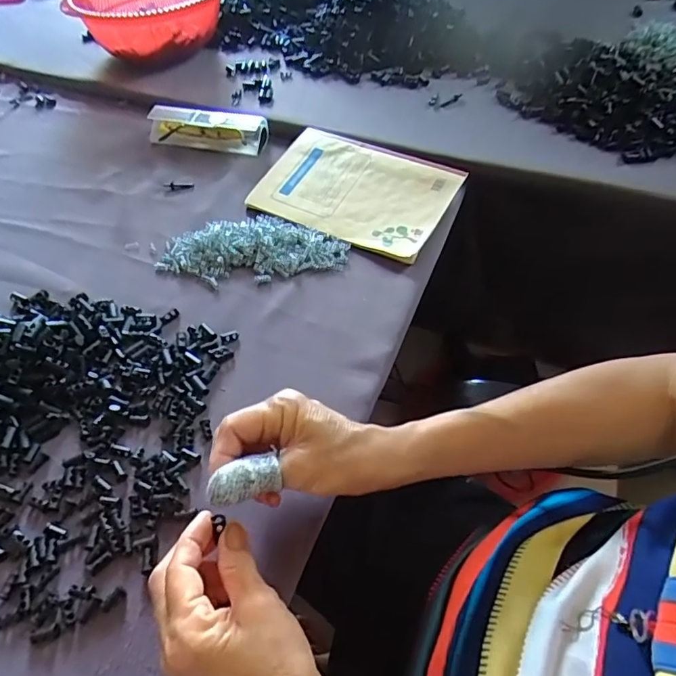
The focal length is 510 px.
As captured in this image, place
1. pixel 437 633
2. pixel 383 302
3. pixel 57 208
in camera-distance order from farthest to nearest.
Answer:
pixel 57 208
pixel 383 302
pixel 437 633

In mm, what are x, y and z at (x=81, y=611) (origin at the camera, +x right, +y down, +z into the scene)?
(-163, 173, 324)

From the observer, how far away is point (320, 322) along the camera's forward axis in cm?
47.2

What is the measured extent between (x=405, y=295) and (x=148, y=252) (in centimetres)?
27.6

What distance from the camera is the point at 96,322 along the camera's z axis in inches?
18.25

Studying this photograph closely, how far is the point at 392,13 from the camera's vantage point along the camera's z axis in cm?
77.1

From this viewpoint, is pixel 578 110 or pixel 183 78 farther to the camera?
pixel 183 78

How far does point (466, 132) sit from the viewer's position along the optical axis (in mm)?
669

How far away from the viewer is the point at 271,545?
1.146 feet

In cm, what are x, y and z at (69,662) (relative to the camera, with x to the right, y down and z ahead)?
(-16.2, 19.6, 31.0)

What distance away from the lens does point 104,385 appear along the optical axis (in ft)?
1.404

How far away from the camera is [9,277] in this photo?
0.526 metres

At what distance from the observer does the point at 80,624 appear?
321mm

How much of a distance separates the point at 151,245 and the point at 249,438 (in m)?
0.318

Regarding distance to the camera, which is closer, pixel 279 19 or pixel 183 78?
pixel 183 78

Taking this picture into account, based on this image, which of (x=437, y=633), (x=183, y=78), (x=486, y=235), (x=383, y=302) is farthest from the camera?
(x=183, y=78)

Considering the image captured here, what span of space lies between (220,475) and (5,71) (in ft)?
2.920

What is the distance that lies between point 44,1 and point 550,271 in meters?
1.127

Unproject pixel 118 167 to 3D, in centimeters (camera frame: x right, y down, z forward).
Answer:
(-28.4, -22.1, 65.1)

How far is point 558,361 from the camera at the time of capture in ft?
2.855

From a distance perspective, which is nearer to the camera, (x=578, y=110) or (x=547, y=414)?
(x=547, y=414)

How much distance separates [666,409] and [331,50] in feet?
2.171

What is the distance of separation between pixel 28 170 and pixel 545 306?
29.70 inches
